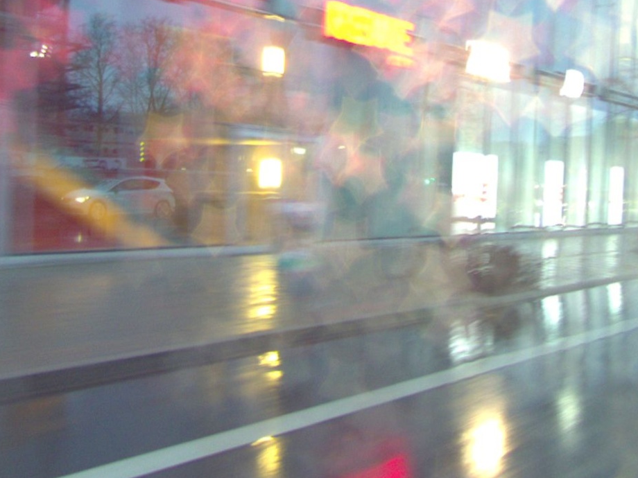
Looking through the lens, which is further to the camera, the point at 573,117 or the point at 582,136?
the point at 582,136

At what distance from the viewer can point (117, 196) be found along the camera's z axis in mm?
22891

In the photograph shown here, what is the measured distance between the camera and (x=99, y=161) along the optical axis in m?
64.0

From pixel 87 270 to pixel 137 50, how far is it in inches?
145

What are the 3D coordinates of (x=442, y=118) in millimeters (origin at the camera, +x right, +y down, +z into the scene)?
(4143, -3989, 24248)

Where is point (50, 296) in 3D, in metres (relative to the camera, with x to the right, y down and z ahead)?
(-3.16, 0.67, 7.83)

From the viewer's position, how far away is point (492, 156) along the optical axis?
1969 centimetres

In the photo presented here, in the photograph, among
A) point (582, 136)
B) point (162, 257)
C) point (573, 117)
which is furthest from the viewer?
point (582, 136)

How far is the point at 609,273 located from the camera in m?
14.2

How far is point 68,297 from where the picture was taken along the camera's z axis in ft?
25.9

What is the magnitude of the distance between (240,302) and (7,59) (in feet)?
16.1

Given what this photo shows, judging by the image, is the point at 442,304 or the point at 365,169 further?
the point at 365,169

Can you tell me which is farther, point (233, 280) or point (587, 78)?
point (587, 78)

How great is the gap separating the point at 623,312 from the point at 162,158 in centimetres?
2905

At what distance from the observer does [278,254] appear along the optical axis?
914 cm

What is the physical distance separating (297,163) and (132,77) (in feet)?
12.8

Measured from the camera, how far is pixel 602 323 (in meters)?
8.92

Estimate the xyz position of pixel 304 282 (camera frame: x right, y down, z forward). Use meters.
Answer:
(-0.24, 0.60, 10.09)

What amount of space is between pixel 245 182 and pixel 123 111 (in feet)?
9.54

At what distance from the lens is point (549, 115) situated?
2222 centimetres

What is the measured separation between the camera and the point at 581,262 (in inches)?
618

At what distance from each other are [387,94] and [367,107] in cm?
78

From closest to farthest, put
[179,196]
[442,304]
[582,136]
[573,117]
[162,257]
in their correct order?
[442,304] → [162,257] → [573,117] → [582,136] → [179,196]
